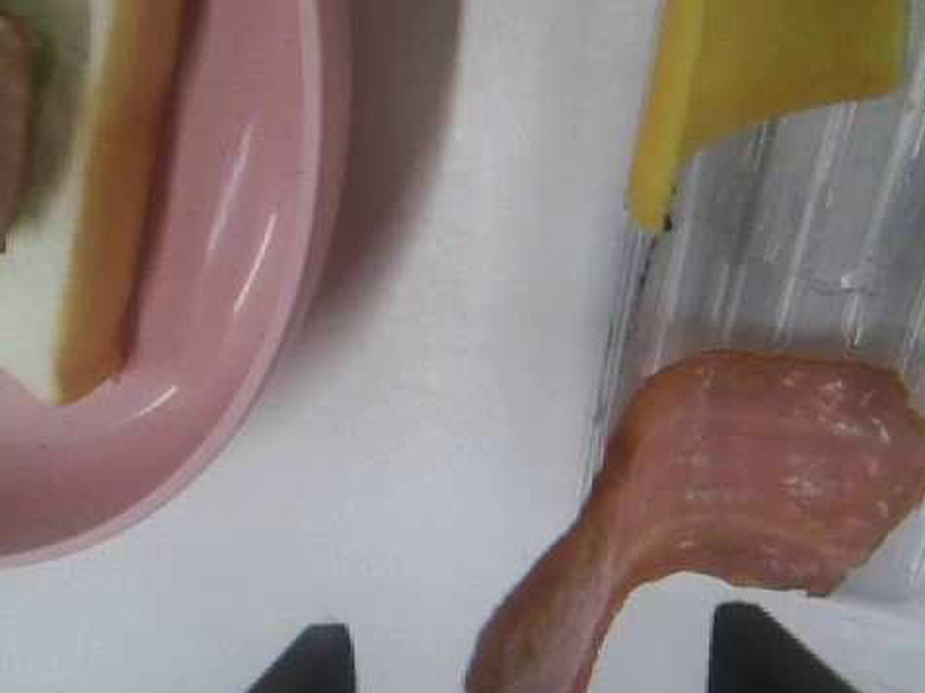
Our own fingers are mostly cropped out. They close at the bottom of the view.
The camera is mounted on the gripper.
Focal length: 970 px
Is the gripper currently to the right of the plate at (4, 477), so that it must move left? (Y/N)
Y
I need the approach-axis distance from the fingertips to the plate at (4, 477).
approx. 9.2 cm
